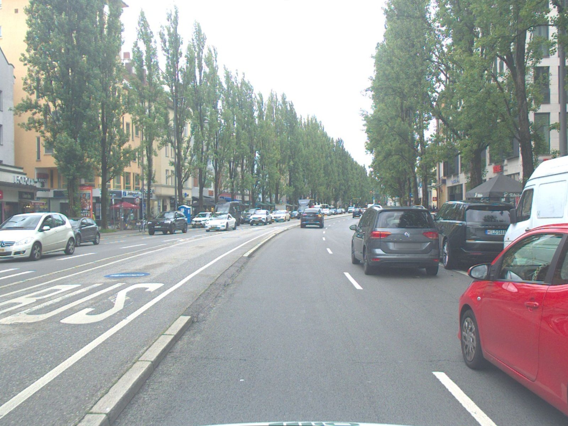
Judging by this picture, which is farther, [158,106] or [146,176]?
[158,106]

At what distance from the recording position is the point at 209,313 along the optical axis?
844cm

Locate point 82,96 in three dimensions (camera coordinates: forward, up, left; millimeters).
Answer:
(45532, 8855, 16019)

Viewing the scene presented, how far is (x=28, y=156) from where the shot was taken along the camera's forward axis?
61.3 m

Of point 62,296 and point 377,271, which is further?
point 377,271

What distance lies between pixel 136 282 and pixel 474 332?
753 centimetres

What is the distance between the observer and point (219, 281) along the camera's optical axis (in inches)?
453

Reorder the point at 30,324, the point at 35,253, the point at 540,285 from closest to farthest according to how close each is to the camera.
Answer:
the point at 540,285, the point at 30,324, the point at 35,253

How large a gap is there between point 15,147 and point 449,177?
163 feet

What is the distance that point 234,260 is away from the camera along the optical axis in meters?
16.0

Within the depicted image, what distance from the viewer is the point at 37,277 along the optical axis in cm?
1402

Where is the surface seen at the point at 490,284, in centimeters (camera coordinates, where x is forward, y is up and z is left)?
(543, -64, -195)

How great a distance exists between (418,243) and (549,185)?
333 centimetres

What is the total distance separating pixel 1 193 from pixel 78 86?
1234cm

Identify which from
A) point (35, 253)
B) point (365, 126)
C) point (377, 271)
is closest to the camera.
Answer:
point (377, 271)

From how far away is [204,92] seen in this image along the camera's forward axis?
77.1 meters

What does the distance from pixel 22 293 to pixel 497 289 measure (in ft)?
27.7

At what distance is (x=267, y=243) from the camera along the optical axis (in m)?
25.4

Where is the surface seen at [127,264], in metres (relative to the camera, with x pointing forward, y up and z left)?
(15.64, -1.33, 4.27)

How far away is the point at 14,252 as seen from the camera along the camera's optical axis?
19681 mm

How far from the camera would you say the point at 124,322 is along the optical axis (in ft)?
23.9

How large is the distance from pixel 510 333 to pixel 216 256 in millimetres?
13179
